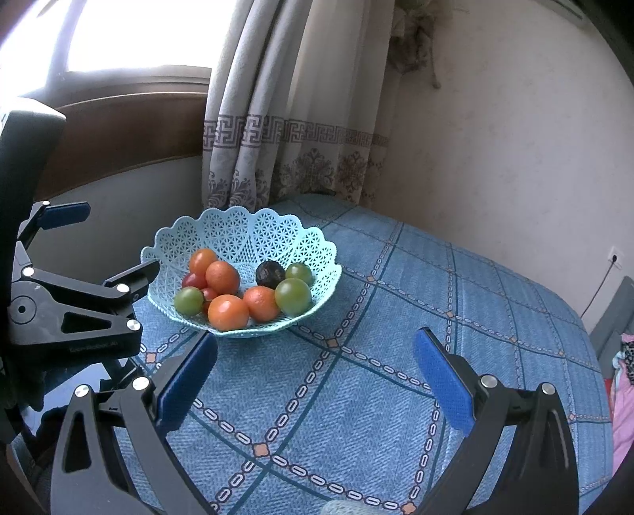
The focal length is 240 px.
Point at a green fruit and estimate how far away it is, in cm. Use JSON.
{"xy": [293, 299], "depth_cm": 21.6}
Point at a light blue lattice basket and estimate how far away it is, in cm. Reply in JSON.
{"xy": [243, 238], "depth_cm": 32.8}
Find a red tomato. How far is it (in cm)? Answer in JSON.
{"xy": [190, 279], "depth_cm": 23.6}
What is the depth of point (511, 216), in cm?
86.3
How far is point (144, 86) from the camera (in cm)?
26.5
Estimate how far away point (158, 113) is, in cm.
25.7
